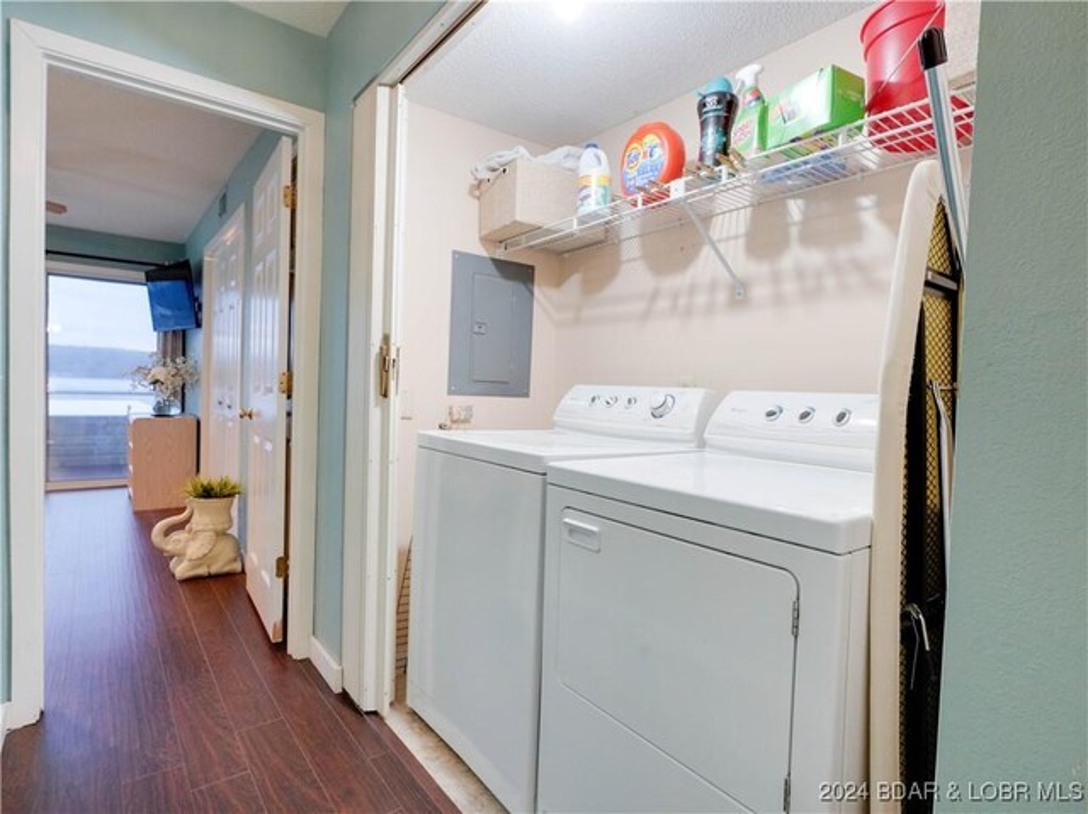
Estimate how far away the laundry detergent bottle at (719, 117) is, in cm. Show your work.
Edge pixels: (719, 76), (712, 168)
Real span: about 26.0 cm
Span in the image = sqrt((719 - 712)^2 + (168 - 76)^2) = 92 px
Focal length: about 560 px
Depth = focal length * real span / span in the image = 560 * 26.0 / 92 = 158.3 cm
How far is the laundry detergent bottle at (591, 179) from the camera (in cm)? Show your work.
Edge pixels: (593, 142), (593, 212)
Real span: about 24.7 cm
Span in the image = 212 - 142 = 70 px
Depth = focal length * real span / span in the image = 560 * 24.7 / 70 = 197.6 cm
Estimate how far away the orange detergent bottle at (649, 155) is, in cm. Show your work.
Edge pixels: (652, 121), (652, 193)
Real span: about 23.6 cm
Span in the image = 193 - 121 = 72 px
Depth = focal length * real span / span in the image = 560 * 23.6 / 72 = 183.6 cm
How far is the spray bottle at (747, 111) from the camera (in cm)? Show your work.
Edge pixels: (753, 63), (748, 158)
Real span: about 25.6 cm
Span in the image = sqrt((753 - 748)^2 + (158 - 63)^2) = 95 px
Depth = focal length * real span / span in the image = 560 * 25.6 / 95 = 150.9 cm
